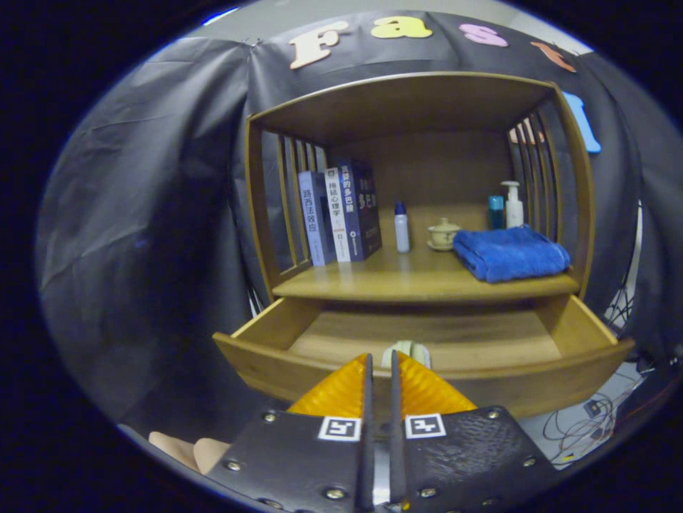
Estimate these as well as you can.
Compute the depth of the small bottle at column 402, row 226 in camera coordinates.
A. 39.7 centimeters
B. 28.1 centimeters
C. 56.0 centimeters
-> C
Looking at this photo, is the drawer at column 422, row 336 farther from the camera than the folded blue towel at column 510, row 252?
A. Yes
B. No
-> A
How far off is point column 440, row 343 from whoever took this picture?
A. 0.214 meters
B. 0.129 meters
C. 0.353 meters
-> C
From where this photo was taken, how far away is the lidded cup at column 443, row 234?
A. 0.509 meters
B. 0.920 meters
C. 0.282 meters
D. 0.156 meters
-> A
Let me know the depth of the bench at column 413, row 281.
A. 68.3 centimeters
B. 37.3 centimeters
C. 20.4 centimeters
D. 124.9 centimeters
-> B
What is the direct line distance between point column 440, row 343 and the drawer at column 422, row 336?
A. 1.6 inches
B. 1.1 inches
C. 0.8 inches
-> A
